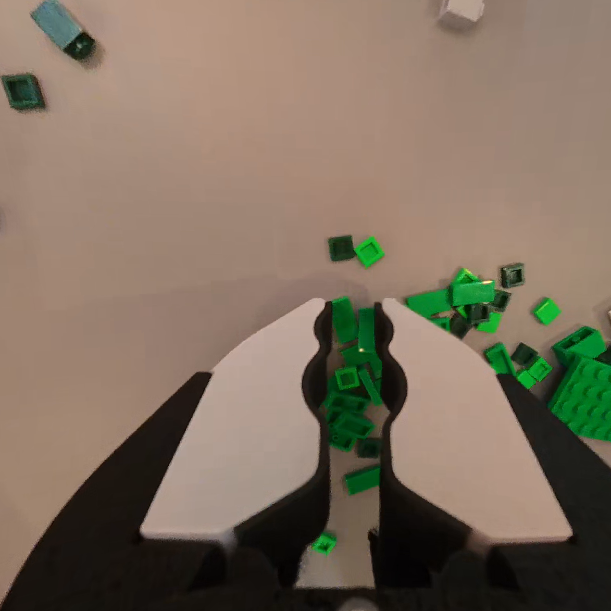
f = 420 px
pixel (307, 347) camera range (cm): 10.3
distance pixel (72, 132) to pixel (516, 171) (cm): 14.1
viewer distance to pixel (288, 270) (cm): 14.7
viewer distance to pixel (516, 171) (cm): 14.3
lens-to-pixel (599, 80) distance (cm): 13.7
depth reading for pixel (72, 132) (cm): 13.5
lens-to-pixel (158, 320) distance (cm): 14.9
